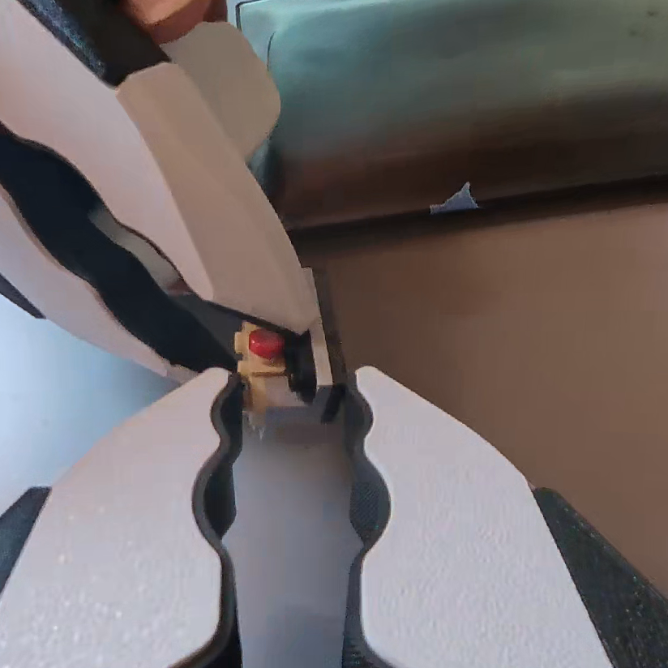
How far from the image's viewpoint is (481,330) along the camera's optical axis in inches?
7.52

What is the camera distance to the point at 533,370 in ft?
0.598

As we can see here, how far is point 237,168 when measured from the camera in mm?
129

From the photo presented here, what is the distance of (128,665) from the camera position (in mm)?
64

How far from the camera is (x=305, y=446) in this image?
17.7 cm

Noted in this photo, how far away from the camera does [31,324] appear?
0.209 meters

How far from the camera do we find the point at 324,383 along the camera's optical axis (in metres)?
0.133

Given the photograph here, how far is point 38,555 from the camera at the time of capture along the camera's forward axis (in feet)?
0.254

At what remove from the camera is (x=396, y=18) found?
0.240m

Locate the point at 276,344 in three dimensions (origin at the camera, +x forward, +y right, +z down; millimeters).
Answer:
(139, -12, 4)

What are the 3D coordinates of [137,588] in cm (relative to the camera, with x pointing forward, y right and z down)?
(7.3, -2.4, 3.1)

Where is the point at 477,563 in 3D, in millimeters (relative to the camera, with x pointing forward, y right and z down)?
(80, 18, 30)
